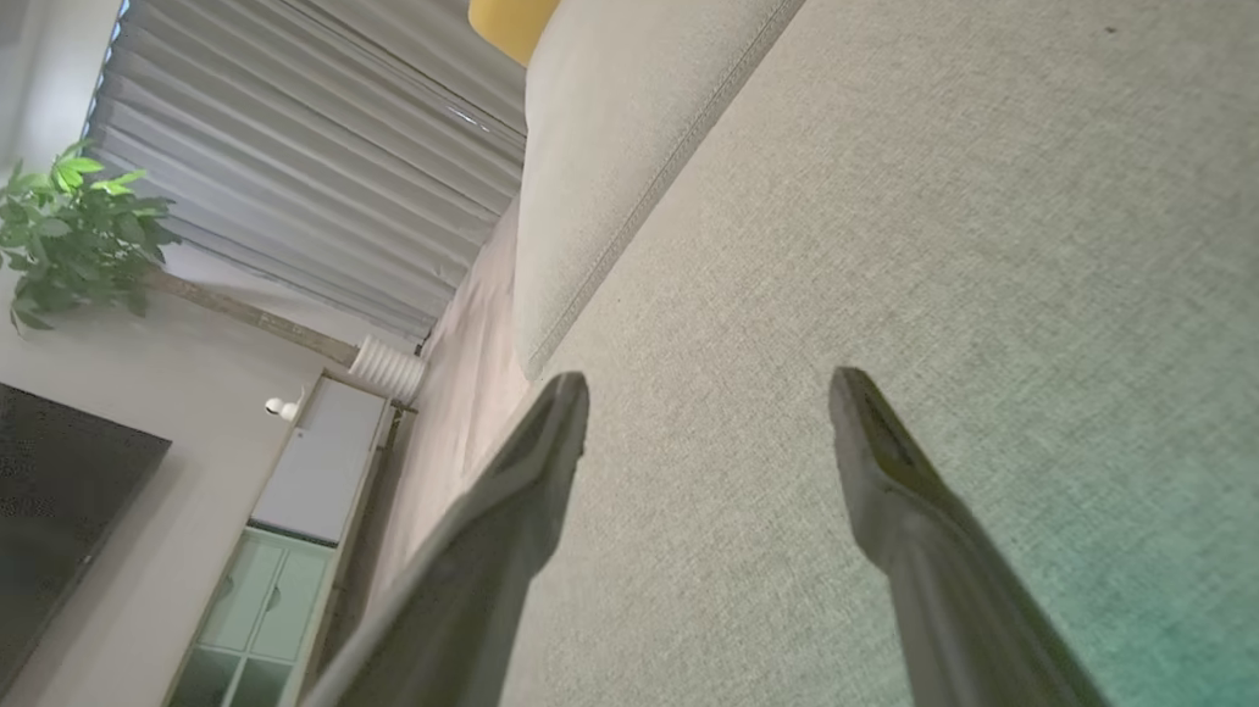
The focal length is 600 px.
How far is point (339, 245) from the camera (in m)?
3.584
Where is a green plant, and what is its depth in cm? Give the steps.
Pixel: (71, 224)
Edge pixels: (51, 166), (103, 307)
Size in pixels = sqrt((103 - 51)^2 + (307 - 166)^2) = 150 px
Physical size ≈ 64.8 cm
Distance from the camera = focal length * physical size / size in pixels = 600 * 64.8 / 150 = 259.2 cm
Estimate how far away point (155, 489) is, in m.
2.290
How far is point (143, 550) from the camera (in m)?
2.109
